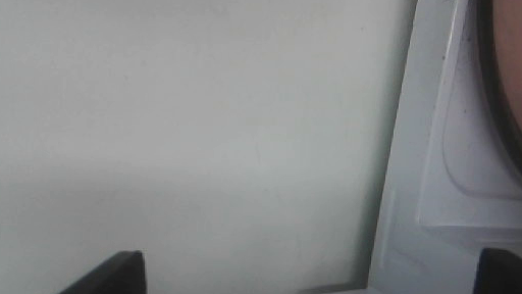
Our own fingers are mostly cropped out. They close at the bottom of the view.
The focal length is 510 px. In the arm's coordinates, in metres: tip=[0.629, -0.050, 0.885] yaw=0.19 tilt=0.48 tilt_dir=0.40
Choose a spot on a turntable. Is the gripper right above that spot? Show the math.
Turntable: pixel (500, 125)
Spot straight below the gripper: (176, 155)
Gap right in the image ≈ 0.155 m
Gap up in the image ≈ 0.009 m
Image right, in the arm's axes = (cos(yaw), sin(yaw)) = (cos(0.19), sin(0.19)) = (0.982, 0.189)
Image up, in the arm's axes = (-sin(yaw), cos(yaw)) = (-0.189, 0.982)
Move = gap right × image right + gap up × image up = 0.155 × (0.982, 0.189) + 0.009 × (-0.189, 0.982) = (0.151, 0.038) m
Target = tip + move = (0.629, -0.050) + (0.151, 0.038) = (0.780, -0.012) m
Length of the move = √(0.151² + 0.038²) = 0.156 m
Lined up (within 0.02 m)? 0.156 ≥ 0.02, so no
